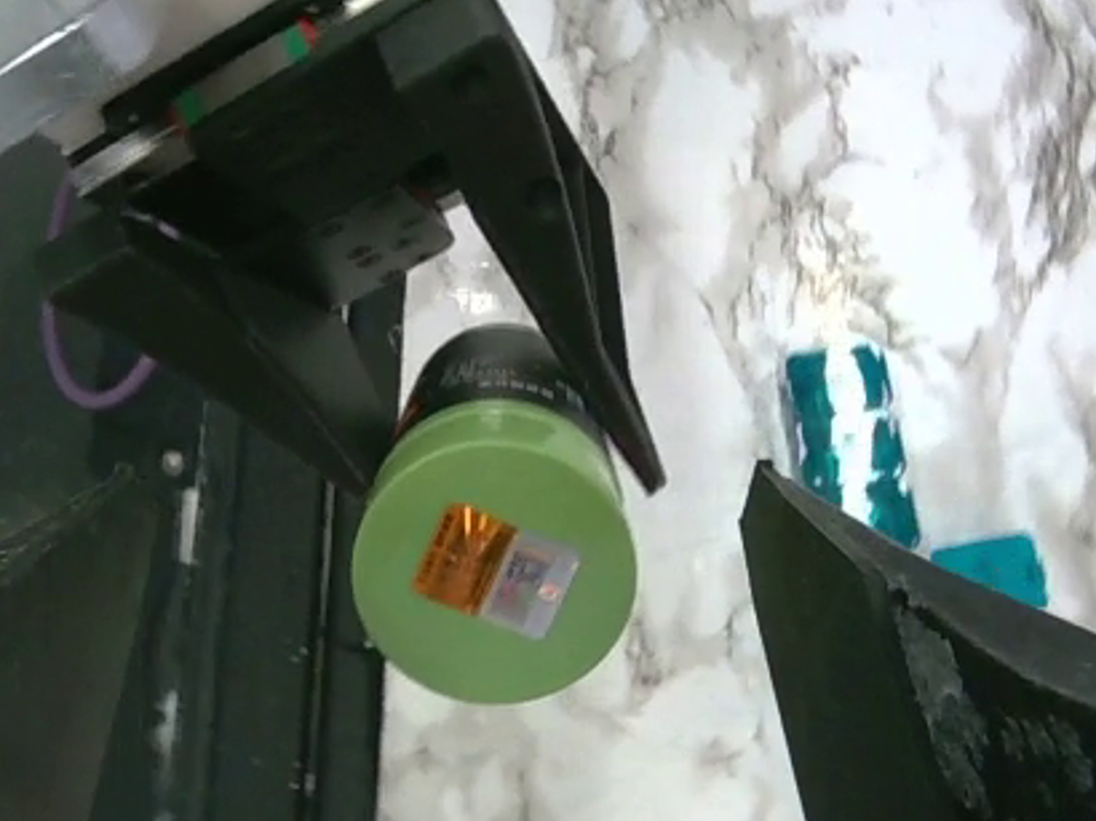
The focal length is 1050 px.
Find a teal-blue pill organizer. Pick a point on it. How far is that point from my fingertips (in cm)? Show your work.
Where the fingertips would meet: at (445, 503), depth ≈ 14.9 cm
Teal-blue pill organizer: at (848, 445), depth ≈ 41.8 cm
Ahead = object depth − fingertip depth = 41.8 − 14.9 = 26.9 cm
Right of the fingertips ≈ 15.0 cm
Down from the fingertips ≈ 1.3 cm
Total distance = √(ahead² + right² + down²) = √(26.9² + 15.0² + 1.3²) = 30.8 cm
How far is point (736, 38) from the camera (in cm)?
52.0
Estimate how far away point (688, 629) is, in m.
0.43
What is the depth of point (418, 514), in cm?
18.0
